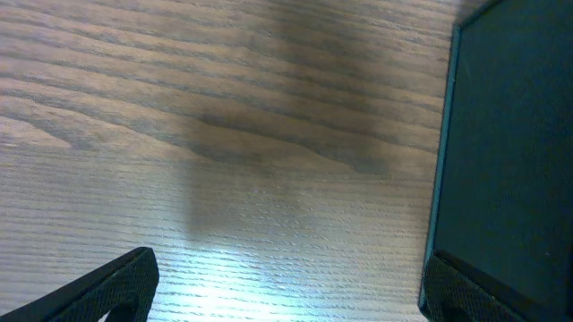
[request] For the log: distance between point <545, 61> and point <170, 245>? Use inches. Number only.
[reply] 7.9
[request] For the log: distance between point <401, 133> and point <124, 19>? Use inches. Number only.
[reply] 7.0
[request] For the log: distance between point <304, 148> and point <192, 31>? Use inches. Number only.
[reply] 3.8
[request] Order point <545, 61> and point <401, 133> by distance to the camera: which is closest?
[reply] point <545, 61>
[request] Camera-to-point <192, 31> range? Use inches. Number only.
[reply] 6.7
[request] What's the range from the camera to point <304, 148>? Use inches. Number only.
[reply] 6.8
